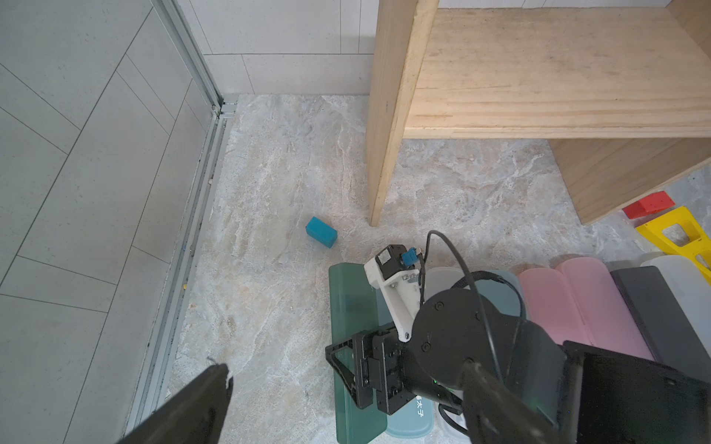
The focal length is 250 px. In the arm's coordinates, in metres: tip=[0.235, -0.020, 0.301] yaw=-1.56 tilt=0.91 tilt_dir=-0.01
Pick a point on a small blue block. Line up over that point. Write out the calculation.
Small blue block: at (321, 231)
Spot straight below the gripper: (342, 364)
Error right in the picture ≈ -0.035 m
Error up in the picture ≈ 0.185 m
Picture right, in the arm's axes = (cos(yaw), sin(yaw)) = (cos(-1.56), sin(-1.56)) = (0.011, -1.000)
Picture up, in the arm's axes = (-sin(yaw), cos(yaw)) = (1.000, 0.011)
Move = error right × picture right + error up × picture up = -0.035 × (0.011, -1.000) + 0.185 × (1.000, 0.011) = (0.185, 0.037) m
Target = tip + move = (0.235, -0.020) + (0.185, 0.037) = (0.420, 0.017) m
Length of the move = √(0.185² + 0.037²) = 0.189 m
Lined up before the move (within 0.02 m)? 0.189 ≥ 0.02, so no
